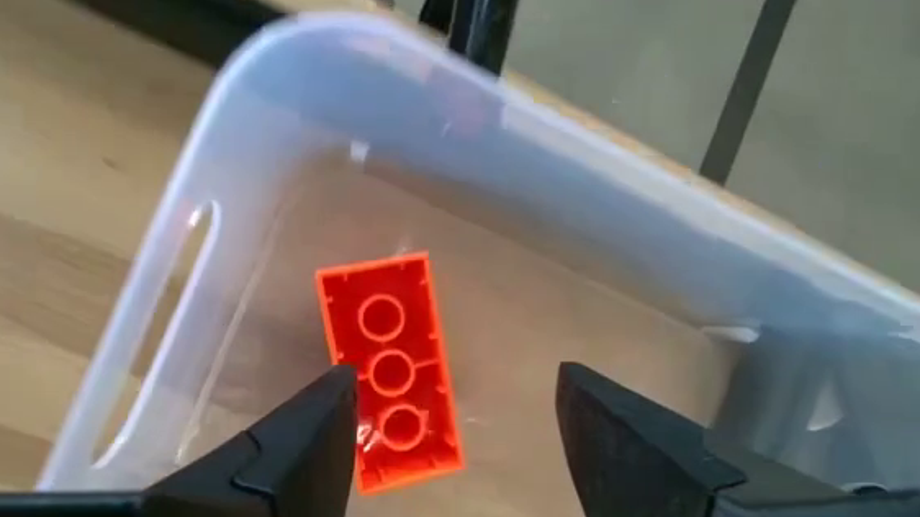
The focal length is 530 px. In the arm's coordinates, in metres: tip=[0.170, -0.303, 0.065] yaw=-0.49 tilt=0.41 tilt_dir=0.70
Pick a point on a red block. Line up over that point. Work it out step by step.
Red block: at (388, 373)
Where the gripper would land: (424, 362)
Gap right in the picture ≈ -0.011 m
Gap up in the picture ≈ -0.003 m
Picture right, in the arm's axes = (cos(yaw), sin(yaw)) = (cos(-0.49), sin(-0.49)) = (0.882, -0.471)
Picture up, in the arm's axes = (-sin(yaw), cos(yaw)) = (0.471, 0.882)
Move = gap right × picture right + gap up × picture up = -0.011 × (0.882, -0.471) + (-0.003) × (0.471, 0.882) = (-0.011, 0.003) m
Target = tip + move = (0.170, -0.303) + (-0.011, 0.003) = (0.159, -0.300) m
Distance to move = √((-0.011)² + 0.003²) = 0.011 m
Lined up before the move (within 0.02 m)? 0.011 < 0.02, so yes
